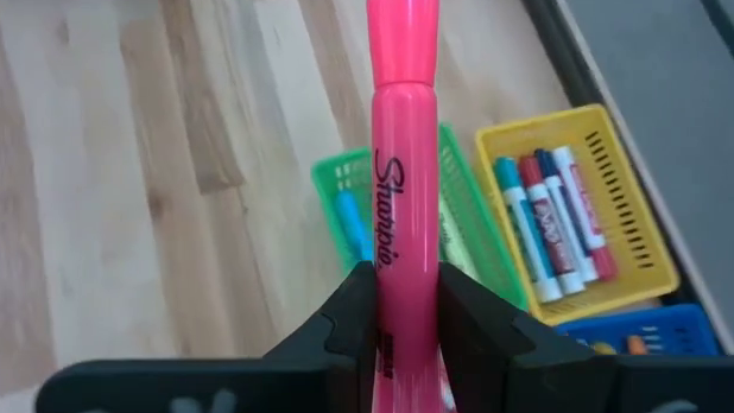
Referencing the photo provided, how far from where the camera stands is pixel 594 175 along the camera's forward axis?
12.93 inches

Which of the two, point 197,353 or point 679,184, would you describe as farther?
point 679,184

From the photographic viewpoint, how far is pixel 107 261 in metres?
0.315

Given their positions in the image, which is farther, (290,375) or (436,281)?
(436,281)

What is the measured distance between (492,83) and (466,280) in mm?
331

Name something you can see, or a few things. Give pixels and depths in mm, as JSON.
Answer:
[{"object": "pink marker", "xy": [403, 172], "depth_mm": 91}]

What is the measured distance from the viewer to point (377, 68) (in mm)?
96

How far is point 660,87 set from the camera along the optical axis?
1313 mm

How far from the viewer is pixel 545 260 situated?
301 millimetres

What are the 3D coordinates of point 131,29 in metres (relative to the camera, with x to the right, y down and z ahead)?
(-0.227, -0.171, 0.370)

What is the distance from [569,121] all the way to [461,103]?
0.318ft

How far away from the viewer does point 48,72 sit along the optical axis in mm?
353

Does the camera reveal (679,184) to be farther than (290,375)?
Yes

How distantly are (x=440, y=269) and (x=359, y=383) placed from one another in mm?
44

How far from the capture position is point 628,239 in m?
0.309

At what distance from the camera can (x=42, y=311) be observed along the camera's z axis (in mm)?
303

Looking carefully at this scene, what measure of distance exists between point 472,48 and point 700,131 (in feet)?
4.448

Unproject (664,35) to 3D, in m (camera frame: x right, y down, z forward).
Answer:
(1.068, -0.616, 1.371)
